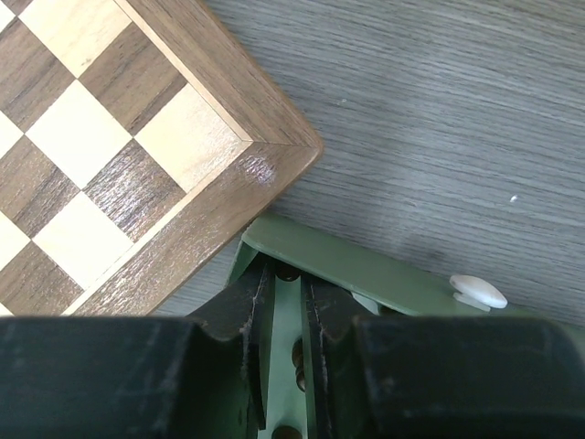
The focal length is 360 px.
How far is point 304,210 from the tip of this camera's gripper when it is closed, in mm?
30

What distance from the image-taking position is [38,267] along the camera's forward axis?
5.79 inches

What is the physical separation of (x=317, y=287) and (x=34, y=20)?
0.141m

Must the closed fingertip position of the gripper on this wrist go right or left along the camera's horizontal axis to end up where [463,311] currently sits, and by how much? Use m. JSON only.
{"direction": "right", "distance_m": 0.064}

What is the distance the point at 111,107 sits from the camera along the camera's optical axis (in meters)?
0.136

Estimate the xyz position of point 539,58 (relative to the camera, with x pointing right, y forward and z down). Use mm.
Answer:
(109, 157, -71)

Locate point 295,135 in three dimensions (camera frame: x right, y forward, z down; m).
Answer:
(0.001, 0.139, -0.032)

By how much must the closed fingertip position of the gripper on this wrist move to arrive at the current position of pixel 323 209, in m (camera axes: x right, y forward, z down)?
(0.016, 0.019, -0.022)

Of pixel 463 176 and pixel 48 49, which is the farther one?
pixel 463 176

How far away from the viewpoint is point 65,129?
0.138 meters

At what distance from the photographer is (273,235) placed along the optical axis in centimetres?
12.0

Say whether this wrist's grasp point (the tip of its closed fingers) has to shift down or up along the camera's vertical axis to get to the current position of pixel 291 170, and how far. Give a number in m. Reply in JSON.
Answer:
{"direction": "up", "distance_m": 0.037}

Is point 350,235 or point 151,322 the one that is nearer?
point 151,322

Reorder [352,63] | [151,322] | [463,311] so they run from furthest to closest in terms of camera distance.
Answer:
[352,63]
[463,311]
[151,322]

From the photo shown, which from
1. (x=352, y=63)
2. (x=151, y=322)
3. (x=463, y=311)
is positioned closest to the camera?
(x=151, y=322)

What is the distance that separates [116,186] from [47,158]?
0.093 ft

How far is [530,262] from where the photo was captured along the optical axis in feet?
0.565

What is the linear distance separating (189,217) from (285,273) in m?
0.046

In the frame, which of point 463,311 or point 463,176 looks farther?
point 463,176

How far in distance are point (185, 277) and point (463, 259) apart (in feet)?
0.425

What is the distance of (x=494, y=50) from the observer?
0.515 ft

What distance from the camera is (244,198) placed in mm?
143

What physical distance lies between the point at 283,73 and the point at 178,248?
8.8 cm

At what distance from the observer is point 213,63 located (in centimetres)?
13.4

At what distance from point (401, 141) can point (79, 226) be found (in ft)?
0.468

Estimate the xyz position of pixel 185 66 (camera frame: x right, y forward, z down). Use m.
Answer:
(-0.041, 0.134, -0.058)

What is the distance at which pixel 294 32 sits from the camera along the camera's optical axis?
0.156 meters
